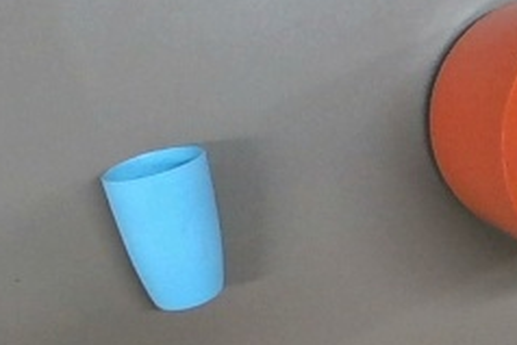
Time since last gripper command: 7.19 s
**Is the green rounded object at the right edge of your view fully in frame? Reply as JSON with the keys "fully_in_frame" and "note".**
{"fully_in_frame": false, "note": "The rounded object at the right edge is orange, not green, and it is cut off by the edge of the photo."}

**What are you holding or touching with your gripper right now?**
Nothing that can be seen.

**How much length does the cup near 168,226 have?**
120 mm

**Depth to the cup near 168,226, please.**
595 mm

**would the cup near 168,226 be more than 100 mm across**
no

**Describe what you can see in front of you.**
A light blue cup is on a plain grey surface, left of the middle of the view. At the right edge, part of a rounded orange object can be seen. The rest of the surface is mostly bare, with soft shadows.

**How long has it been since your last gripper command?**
It has been 7.19 s since my last gripper command.

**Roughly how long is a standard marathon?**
A standard marathon is about 42.2 kilometres long.

